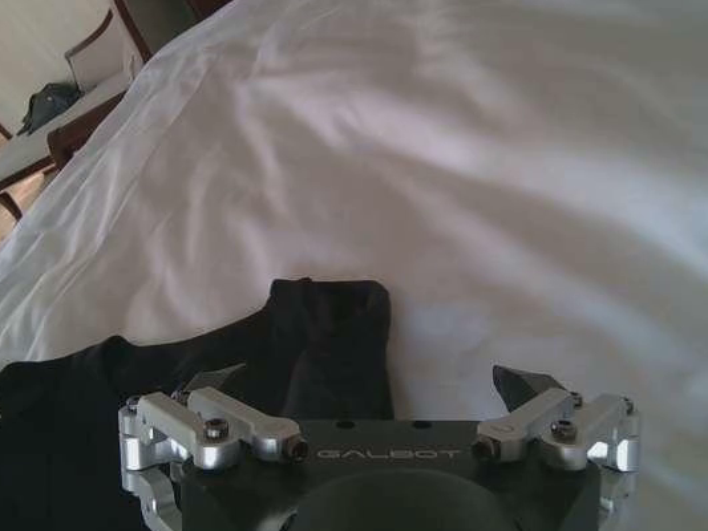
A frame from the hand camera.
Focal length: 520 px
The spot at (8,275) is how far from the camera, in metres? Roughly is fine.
I'd say 0.65 m.

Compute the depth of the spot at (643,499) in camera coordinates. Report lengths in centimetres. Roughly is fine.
About 18 cm.

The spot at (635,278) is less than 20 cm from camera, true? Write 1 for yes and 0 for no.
0

